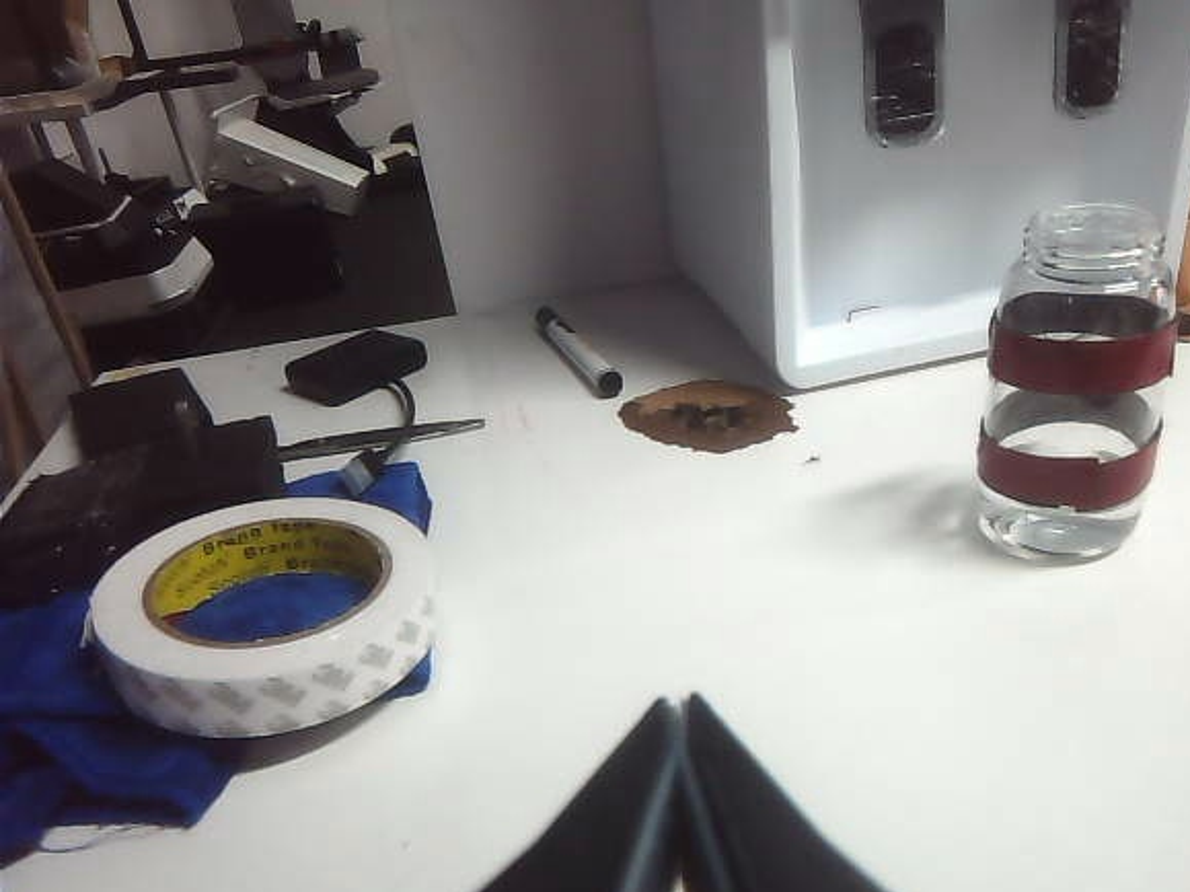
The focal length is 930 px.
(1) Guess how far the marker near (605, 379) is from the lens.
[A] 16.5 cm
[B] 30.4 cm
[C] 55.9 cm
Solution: C
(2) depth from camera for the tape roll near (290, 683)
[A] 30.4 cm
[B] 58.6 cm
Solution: A
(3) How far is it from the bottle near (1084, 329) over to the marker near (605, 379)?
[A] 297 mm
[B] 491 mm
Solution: A
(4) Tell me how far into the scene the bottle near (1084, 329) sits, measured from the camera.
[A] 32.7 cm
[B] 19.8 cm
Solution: A
